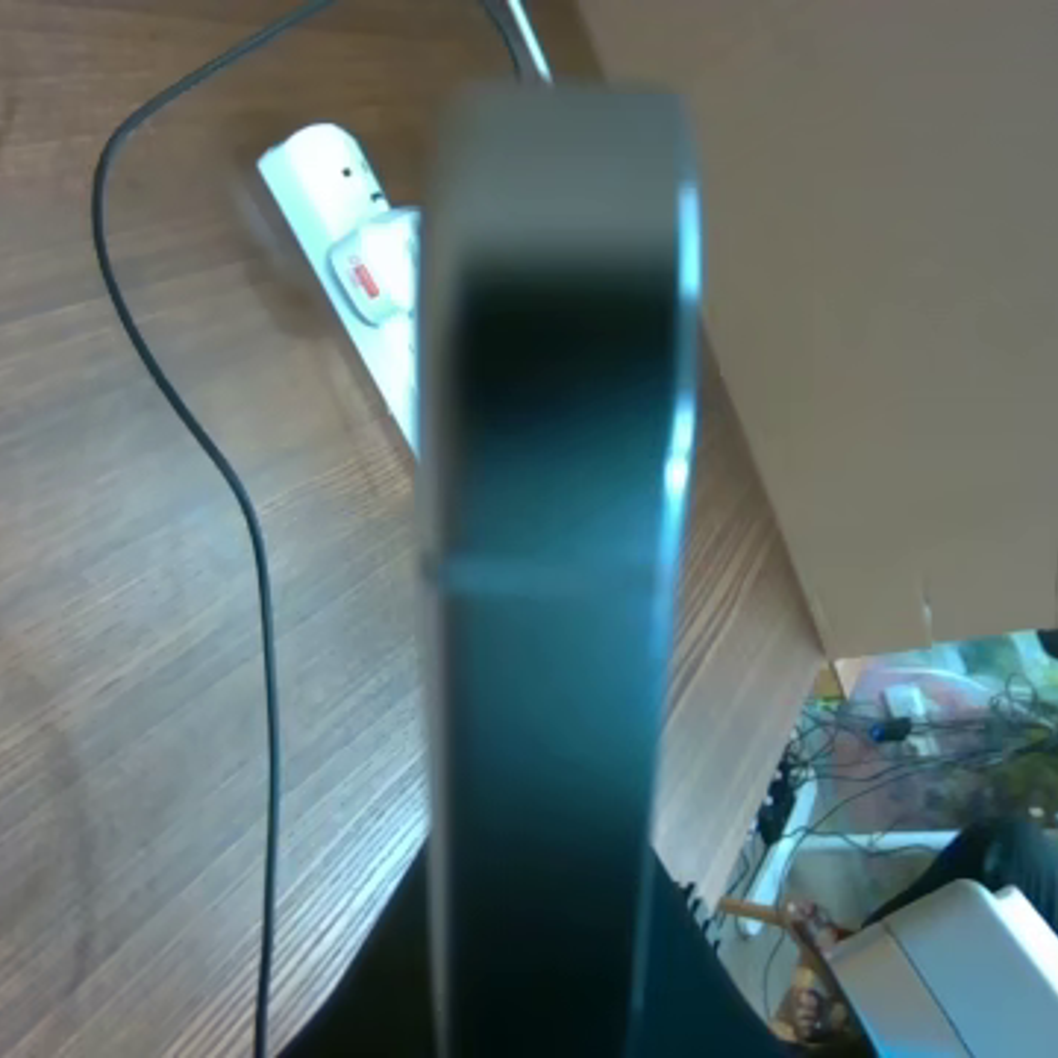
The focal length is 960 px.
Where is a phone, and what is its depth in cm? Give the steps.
Position in the image: (562, 530)
Opposite edges: (436, 571), (671, 575)
Size in the image = √((671 − 436)² + (575 − 571)²) = 235 px
Physical size ≈ 1.2 cm
Depth = focal length × physical size ÷ size in the image = 960 × 1.2 ÷ 235 = 4.9 cm
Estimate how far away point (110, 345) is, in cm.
41.1
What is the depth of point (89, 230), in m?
0.414
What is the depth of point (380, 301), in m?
0.489
